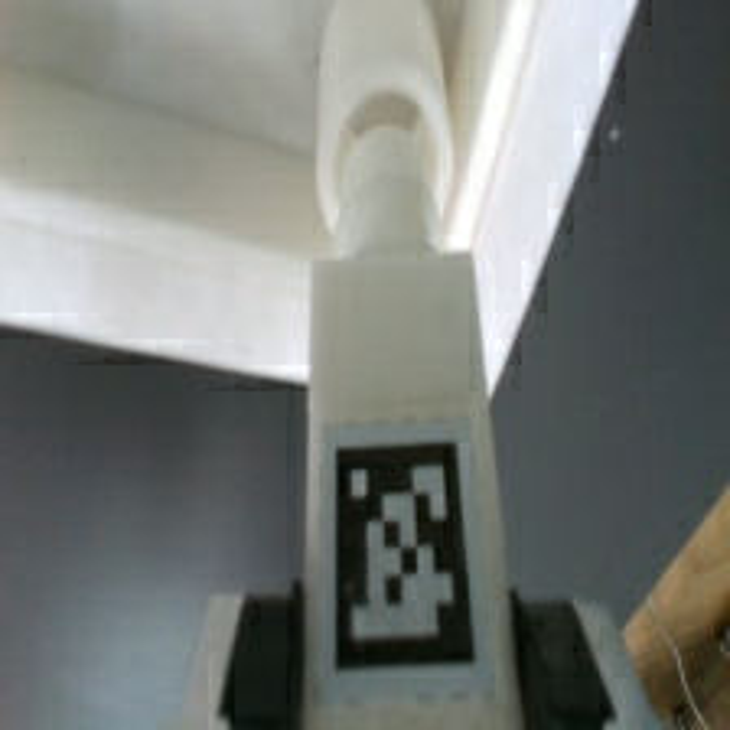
the surface at x=601, y=73 depth from viewpoint (centimeters) = 11.7
range delta the surface at x=285, y=510 minus the surface at x=568, y=347 (centimeters) = 3.5
the surface at x=588, y=519 z distance from camera (centimeters) = 25.4
depth to the surface at x=679, y=565 (centimeters) = 185.6
farther from lens, the surface at x=695, y=679 or the surface at x=457, y=70 = surface at x=695, y=679
